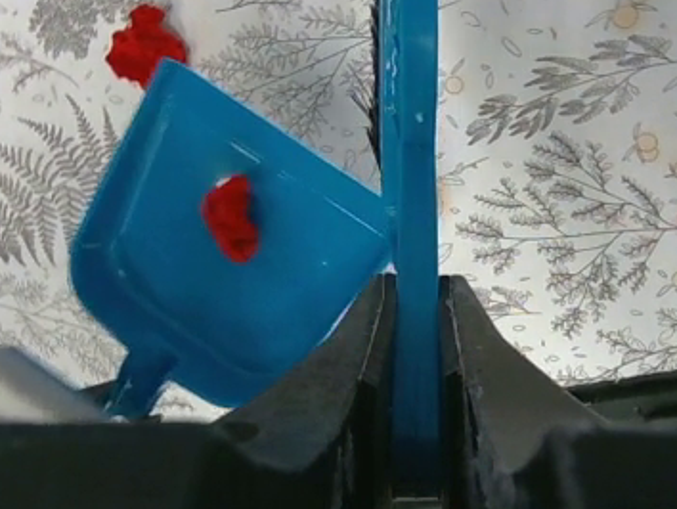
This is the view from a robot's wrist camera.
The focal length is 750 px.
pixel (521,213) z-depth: 0.376 meters
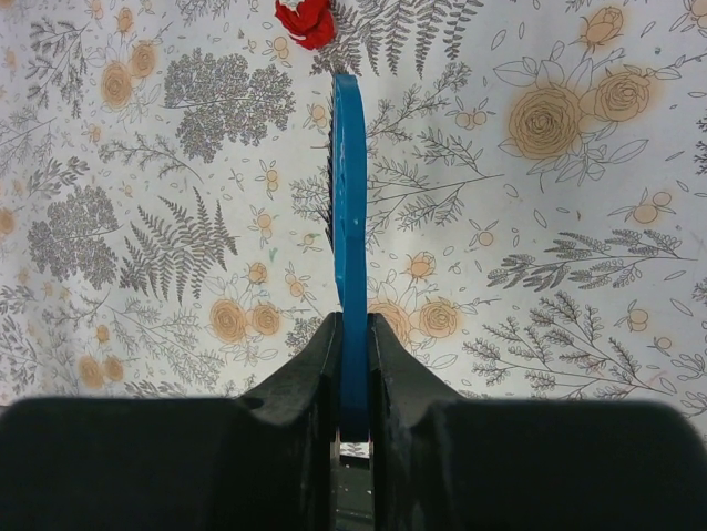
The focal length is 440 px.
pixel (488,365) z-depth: 0.293 meters
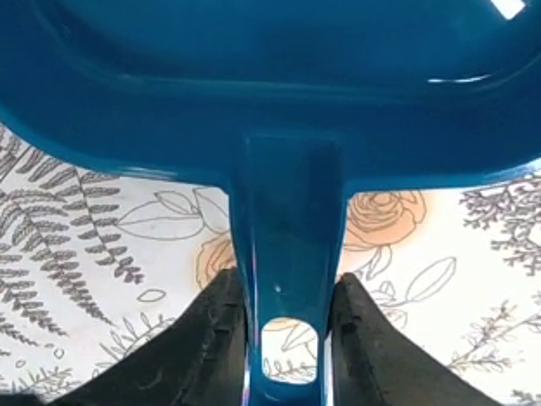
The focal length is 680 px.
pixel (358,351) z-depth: 0.096 meters
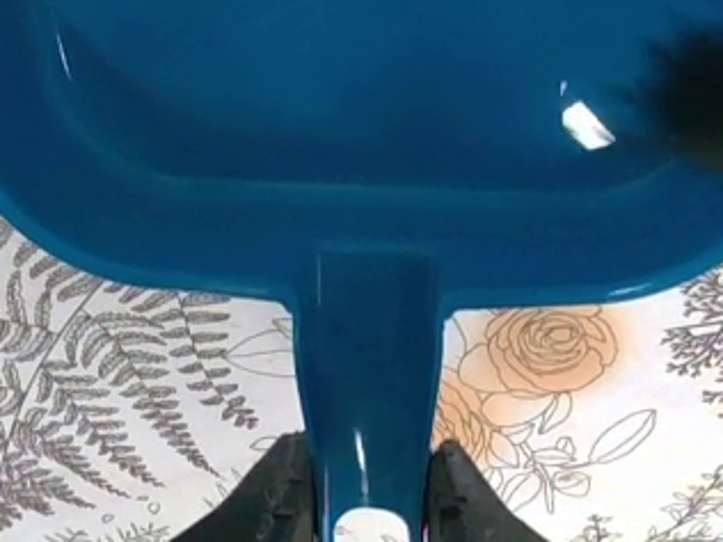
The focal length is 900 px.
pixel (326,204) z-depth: 0.133 meters
